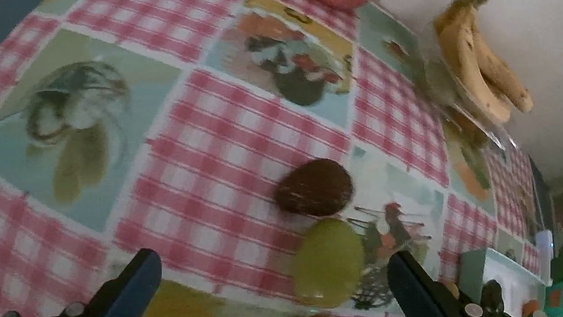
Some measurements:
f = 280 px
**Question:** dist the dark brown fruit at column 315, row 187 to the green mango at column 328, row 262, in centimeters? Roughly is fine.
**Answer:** About 4 cm.

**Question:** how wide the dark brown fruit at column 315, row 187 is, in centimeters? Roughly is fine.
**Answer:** About 5 cm.

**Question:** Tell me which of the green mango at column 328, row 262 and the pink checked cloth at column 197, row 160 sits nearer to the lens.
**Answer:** The green mango.

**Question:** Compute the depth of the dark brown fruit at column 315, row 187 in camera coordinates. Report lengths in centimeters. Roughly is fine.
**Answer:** About 15 cm.

